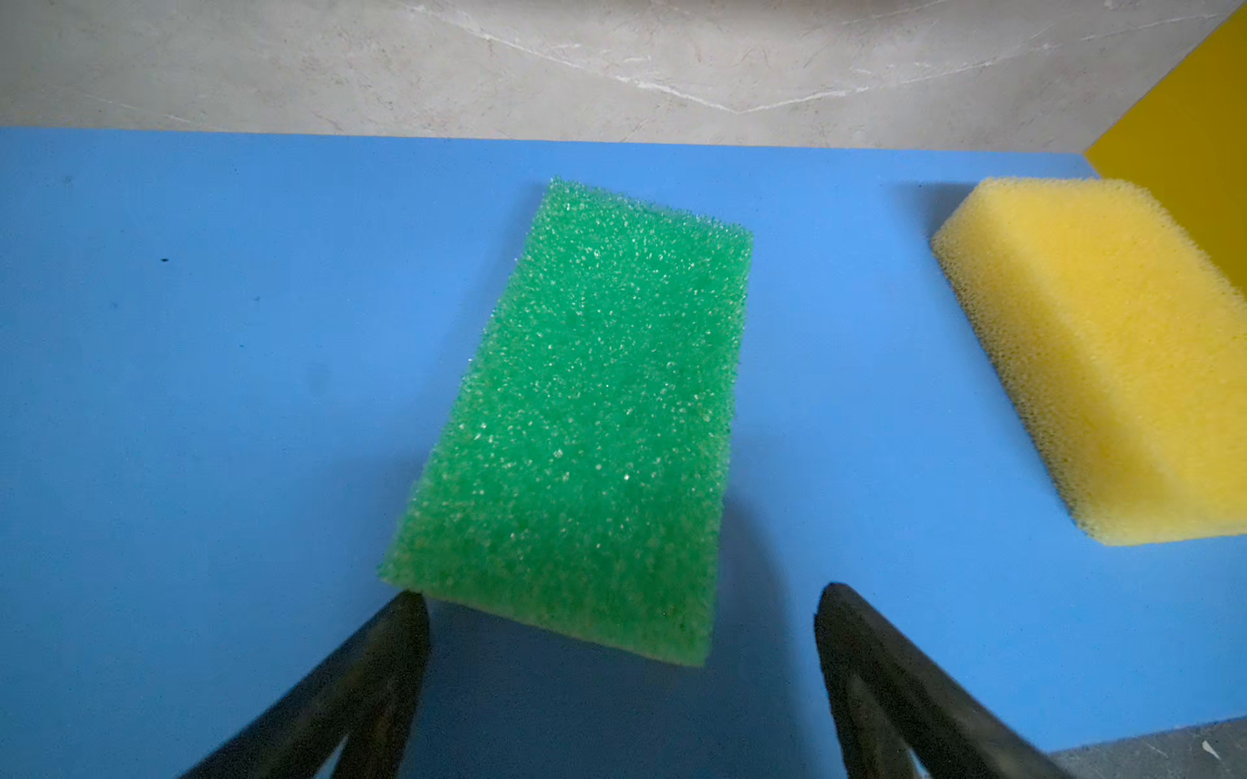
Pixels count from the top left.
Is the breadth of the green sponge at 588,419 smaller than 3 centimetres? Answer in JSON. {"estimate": false}
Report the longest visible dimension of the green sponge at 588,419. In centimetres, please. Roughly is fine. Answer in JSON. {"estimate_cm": 12}
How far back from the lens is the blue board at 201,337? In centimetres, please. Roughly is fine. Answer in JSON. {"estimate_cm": 12}
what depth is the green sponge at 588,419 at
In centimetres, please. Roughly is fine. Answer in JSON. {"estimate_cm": 11}
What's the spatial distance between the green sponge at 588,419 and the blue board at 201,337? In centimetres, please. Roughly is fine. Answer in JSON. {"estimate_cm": 11}
